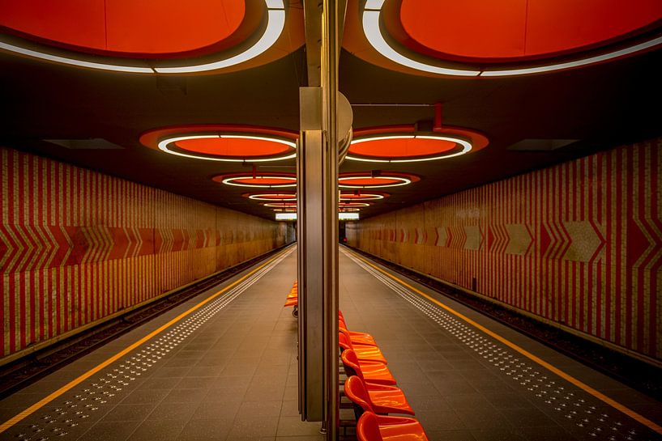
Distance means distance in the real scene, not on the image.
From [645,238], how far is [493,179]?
400cm

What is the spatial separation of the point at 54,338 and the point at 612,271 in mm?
9551

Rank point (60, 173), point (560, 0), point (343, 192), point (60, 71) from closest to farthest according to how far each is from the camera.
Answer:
point (560, 0) → point (60, 71) → point (60, 173) → point (343, 192)

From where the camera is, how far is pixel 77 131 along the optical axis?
4.47 meters

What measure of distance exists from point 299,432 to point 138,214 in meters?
7.94

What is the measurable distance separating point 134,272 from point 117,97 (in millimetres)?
6845

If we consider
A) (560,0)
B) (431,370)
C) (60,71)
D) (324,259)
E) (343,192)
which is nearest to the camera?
(324,259)

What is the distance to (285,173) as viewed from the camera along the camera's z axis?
8.38 metres

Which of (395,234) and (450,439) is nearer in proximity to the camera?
(450,439)

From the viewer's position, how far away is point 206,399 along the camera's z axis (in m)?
4.07

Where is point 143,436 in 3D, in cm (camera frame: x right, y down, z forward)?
(-184, 213, 336)

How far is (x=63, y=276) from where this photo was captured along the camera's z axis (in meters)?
6.39

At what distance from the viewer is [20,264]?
5418mm

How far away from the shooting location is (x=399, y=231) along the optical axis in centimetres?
1919

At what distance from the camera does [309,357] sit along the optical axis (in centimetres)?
108

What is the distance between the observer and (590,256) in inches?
239

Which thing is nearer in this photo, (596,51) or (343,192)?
(596,51)

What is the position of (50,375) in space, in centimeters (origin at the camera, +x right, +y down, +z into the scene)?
(-394, 219, 480)

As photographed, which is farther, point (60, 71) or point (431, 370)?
point (431, 370)

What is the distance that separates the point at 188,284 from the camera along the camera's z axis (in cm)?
1257

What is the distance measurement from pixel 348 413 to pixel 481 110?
12.8 feet

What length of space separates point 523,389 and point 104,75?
18.3 ft

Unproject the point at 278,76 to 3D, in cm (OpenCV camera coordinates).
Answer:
(-45, -123, 291)
